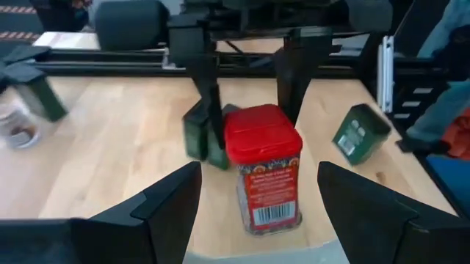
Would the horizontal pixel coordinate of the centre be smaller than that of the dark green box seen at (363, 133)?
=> yes
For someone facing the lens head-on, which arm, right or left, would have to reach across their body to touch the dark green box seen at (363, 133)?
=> right
